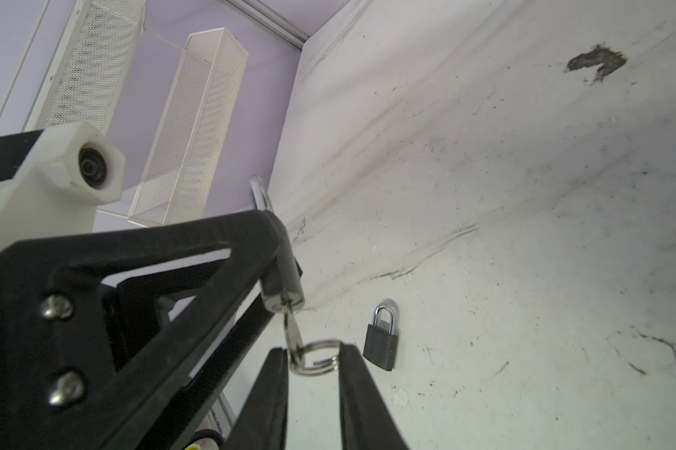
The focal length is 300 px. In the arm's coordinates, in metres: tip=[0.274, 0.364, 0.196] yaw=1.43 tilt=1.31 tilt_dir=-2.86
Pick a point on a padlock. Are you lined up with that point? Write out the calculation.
Padlock: at (381, 341)
Going straight down, the gripper lands at: (306, 360)
Error right in the image ≈ -0.123 m (measured parallel to the ground, though from here the point appears right of the landing spot)
Error up in the image ≈ 0.038 m
Image right, in the arm's axes = (cos(yaw), sin(yaw)) = (cos(1.43), sin(1.43)) = (0.140, 0.990)
Image up, in the arm's axes = (-sin(yaw), cos(yaw)) = (-0.990, 0.140)
Move = error right · image right + error up · image up = -0.123 · (0.140, 0.990) + 0.038 · (-0.990, 0.140) = (-0.055, -0.116) m
Goal = tip + move = (0.274, 0.364) + (-0.055, -0.116) = (0.219, 0.248) m
Length of the move = √((-0.055)² + (-0.116)²) = 0.128 m
Lined up (within 0.02 m)? 0.128 ≥ 0.02, so no
